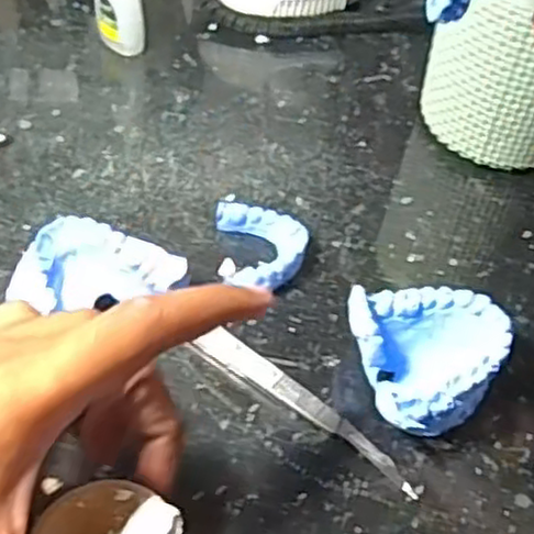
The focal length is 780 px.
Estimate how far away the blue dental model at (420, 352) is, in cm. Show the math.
Endpoints: (350, 330), (513, 330)
True size ≈ 6.8 cm
Size in the image = 513 - 350 = 163 px
Depth = focal length × true size / size in the image = 780 × 6.8 / 163 = 32.5 cm
